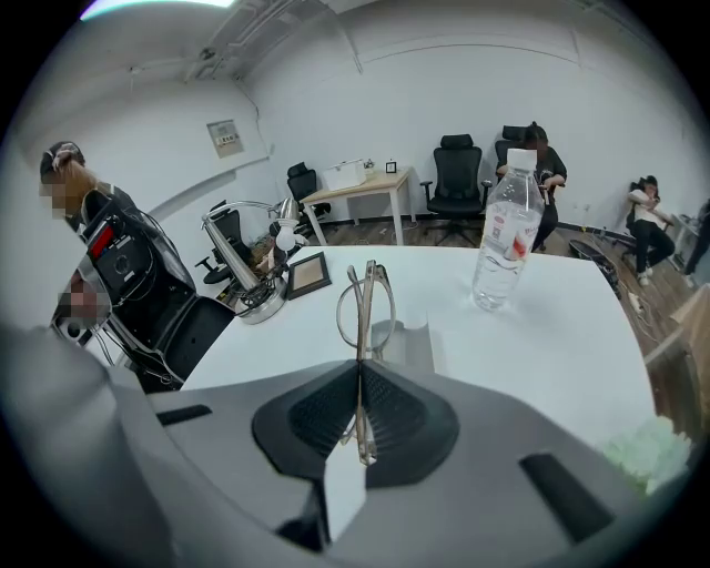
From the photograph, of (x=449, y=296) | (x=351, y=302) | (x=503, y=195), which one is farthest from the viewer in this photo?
(x=351, y=302)

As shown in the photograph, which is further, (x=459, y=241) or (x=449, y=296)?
(x=459, y=241)

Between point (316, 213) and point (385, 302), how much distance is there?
2327 millimetres

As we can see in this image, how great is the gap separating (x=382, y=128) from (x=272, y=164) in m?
1.87

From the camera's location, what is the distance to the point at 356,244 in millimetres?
2150

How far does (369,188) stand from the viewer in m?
1.26

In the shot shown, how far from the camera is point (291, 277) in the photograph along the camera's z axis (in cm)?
42.1

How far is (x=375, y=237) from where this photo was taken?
217.7 cm

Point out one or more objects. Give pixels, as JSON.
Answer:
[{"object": "glasses case", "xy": [416, 347]}]

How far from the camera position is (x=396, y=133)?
1.56 meters

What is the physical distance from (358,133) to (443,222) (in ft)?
5.22

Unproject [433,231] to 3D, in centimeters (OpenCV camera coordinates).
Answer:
(88.3, -58.1, 197.6)

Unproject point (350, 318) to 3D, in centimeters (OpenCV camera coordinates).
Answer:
(-2.5, 7.6, 29.2)

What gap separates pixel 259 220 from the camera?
7.447 feet

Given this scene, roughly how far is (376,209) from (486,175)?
1544 mm

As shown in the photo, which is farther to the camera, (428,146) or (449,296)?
(428,146)

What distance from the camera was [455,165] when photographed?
143.8 centimetres

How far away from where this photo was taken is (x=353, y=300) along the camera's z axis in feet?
1.07
